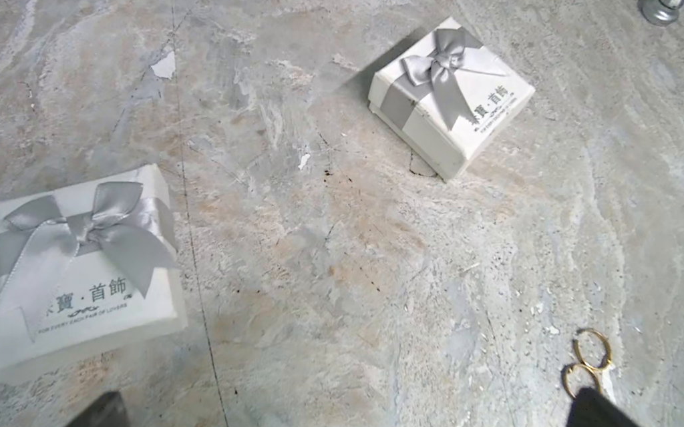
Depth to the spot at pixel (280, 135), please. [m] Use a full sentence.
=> The spot at pixel (280, 135) has a depth from the camera of 0.285 meters.
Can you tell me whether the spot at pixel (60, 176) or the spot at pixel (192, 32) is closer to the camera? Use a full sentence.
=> Between the spot at pixel (192, 32) and the spot at pixel (60, 176), the nearer to the camera turns out to be the spot at pixel (60, 176).
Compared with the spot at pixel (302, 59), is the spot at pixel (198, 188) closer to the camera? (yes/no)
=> Yes.
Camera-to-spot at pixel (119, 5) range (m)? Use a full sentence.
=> From the lens, the spot at pixel (119, 5) is about 0.307 meters away.
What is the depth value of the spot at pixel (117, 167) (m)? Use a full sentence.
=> The z-distance from the camera to the spot at pixel (117, 167) is 0.265 meters.
